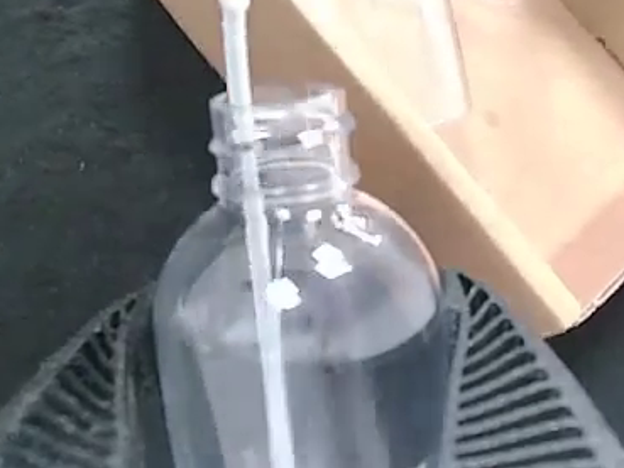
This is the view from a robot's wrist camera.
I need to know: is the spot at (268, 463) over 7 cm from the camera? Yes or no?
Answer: yes
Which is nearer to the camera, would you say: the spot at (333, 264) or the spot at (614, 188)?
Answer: the spot at (333, 264)
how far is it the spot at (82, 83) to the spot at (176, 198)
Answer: 4.3 cm
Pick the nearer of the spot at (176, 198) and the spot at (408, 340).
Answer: the spot at (408, 340)
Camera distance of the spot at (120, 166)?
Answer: 20.9 cm
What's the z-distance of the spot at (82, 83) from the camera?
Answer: 21.4 cm
